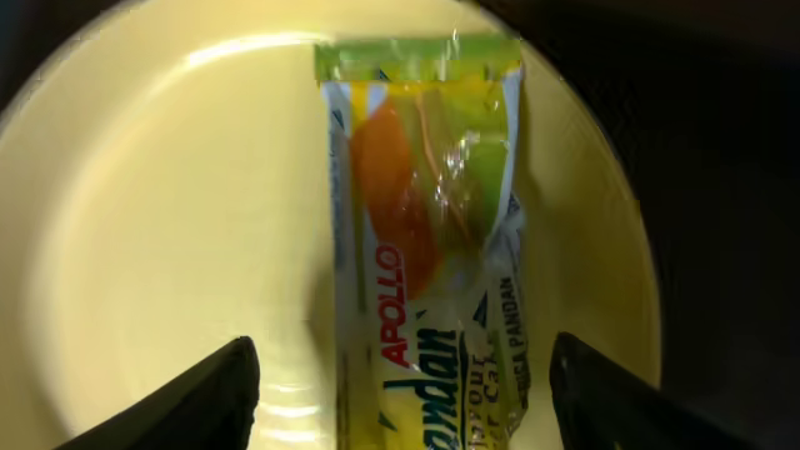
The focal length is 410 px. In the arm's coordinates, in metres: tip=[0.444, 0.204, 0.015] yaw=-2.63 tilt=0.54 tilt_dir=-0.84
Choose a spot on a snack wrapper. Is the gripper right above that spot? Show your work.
Snack wrapper: pixel (465, 345)
Where the gripper would land: (402, 357)
Error right in the image ≈ 0.017 m
Error up in the image ≈ 0.004 m
Image right, in the arm's axes = (cos(yaw), sin(yaw)) = (cos(-2.63), sin(-2.63)) = (-0.872, -0.490)
Image up, in the arm's axes = (-sin(yaw), cos(yaw)) = (0.490, -0.872)
Move = error right * image right + error up * image up = 0.017 * (-0.872, -0.490) + 0.004 * (0.490, -0.872) = (-0.013, -0.012) m
Goal = tip + move = (0.444, 0.204) + (-0.013, -0.012) = (0.431, 0.192) m
Length of the move = sqrt((-0.013)^2 + (-0.012)^2) = 0.018 m
Lined up (within 0.02 m)? 0.018 < 0.02, so yes
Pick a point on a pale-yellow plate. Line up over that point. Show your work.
Pale-yellow plate: pixel (165, 229)
Where the gripper would land: (402, 357)
Error right in the image ≈ -0.074 m
Error up in the image ≈ 0.035 m
Image right, in the arm's axes = (cos(yaw), sin(yaw)) = (cos(-2.63), sin(-2.63)) = (-0.872, -0.490)
Image up, in the arm's axes = (-sin(yaw), cos(yaw)) = (0.490, -0.872)
Move = error right * image right + error up * image up = -0.074 * (-0.872, -0.490) + 0.035 * (0.490, -0.872) = (0.082, 0.006) m
Goal = tip + move = (0.444, 0.204) + (0.082, 0.006) = (0.526, 0.210) m
Length of the move = sqrt(0.082^2 + 0.006^2) = 0.082 m
Lined up already (within 0.02 m)? 0.082 >= 0.02, so no
